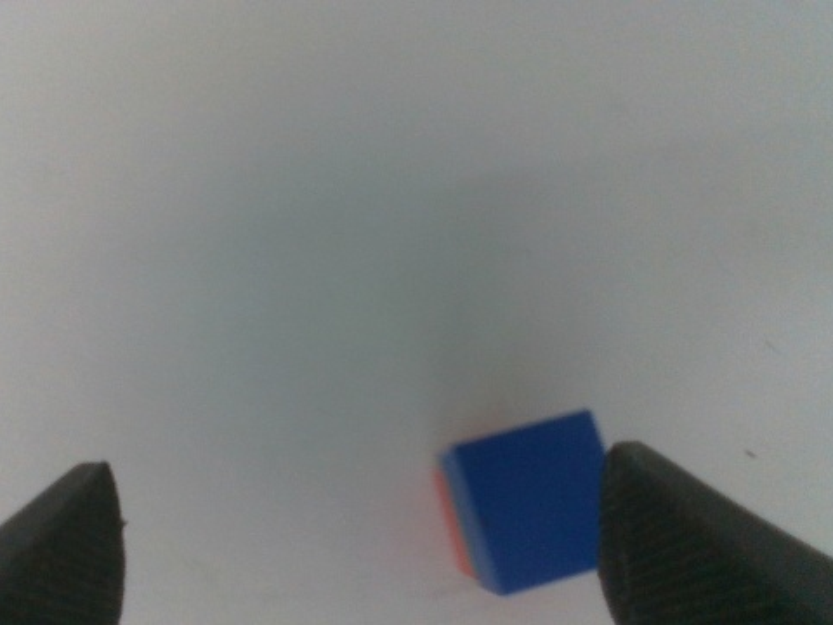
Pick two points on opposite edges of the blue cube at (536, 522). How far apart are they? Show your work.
Real span ~ 5.5 cm
Edges: (512, 431), (552, 580)
Span in the image = sqrt((552 - 512)**2 + (580 - 431)**2) = 154 px
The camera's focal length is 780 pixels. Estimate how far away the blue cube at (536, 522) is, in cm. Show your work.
Depth = focal length * real span / span in the image = 780 * 5.5 / 154 = 27.9 cm
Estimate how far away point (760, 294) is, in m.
0.43
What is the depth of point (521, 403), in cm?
41.7
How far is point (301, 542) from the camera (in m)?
0.39
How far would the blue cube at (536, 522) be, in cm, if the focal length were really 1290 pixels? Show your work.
Depth = focal length * real span / span in the image = 1290 * 5.5 / 154 = 46.1 cm
